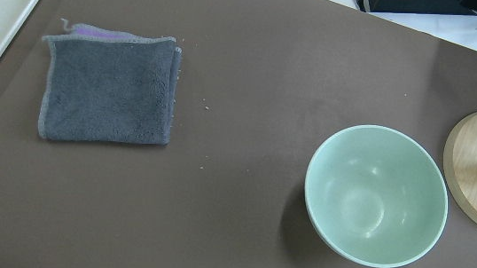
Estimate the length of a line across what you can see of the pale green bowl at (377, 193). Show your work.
Physical span ≈ 13.2 cm
Edge pixels: (376, 126), (376, 266)
Span in pixels = 266 − 126 = 140 px
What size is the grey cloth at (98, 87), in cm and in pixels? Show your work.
Physical span ≈ 12.4 cm
Edge pixels: (47, 85), (173, 91)
Span in pixels = √((173 − 47)² + (91 − 85)²) = 126 px
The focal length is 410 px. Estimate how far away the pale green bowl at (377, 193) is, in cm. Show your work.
Distance = focal length × physical span / span in pixels = 410 × 13.2 / 140 = 38.7 cm
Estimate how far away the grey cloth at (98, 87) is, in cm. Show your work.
Distance = focal length × physical span / span in pixels = 410 × 12.4 / 126 = 40.3 cm
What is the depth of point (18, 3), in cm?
44.1
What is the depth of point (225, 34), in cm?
46.9
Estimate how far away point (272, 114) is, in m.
0.445
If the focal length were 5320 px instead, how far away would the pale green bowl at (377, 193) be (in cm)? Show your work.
Distance = focal length × physical span / span in pixels = 5320 × 13.2 / 140 = 501.6 cm
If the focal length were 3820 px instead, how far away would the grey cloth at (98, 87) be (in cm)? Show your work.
Distance = focal length × physical span / span in pixels = 3820 × 12.4 / 126 = 375.9 cm
